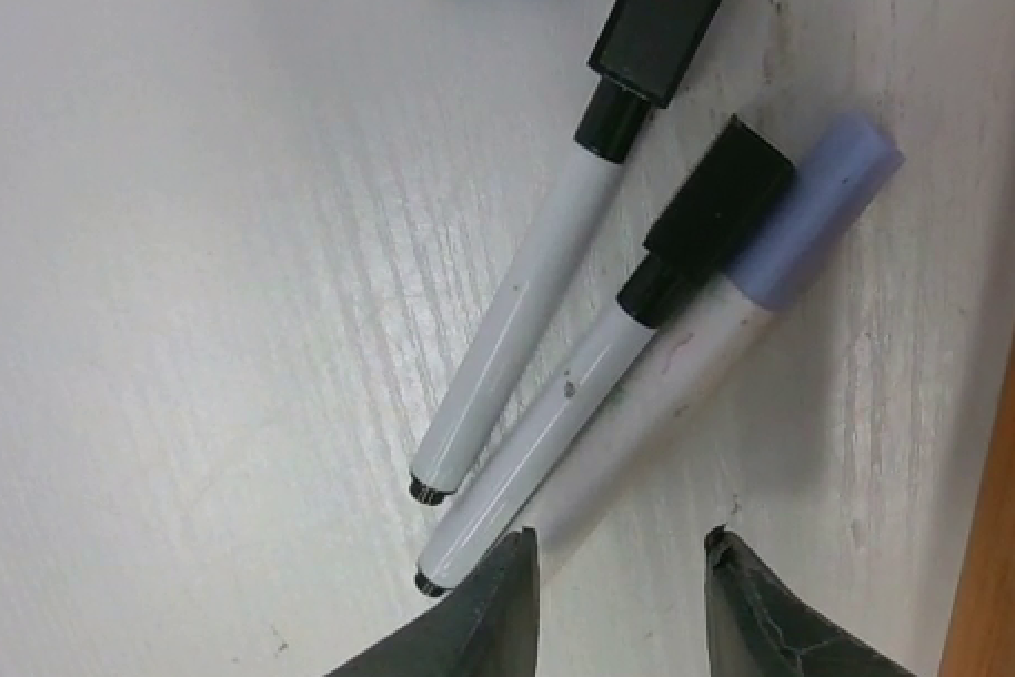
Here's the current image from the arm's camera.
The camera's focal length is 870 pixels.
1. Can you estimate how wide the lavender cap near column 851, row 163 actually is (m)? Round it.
around 0.01 m
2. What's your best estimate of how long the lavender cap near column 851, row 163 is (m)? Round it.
around 0.03 m
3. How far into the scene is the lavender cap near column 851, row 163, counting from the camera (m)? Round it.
around 0.13 m
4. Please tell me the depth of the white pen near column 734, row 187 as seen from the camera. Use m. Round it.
around 0.13 m
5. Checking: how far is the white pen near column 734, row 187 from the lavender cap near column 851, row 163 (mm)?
around 18 mm
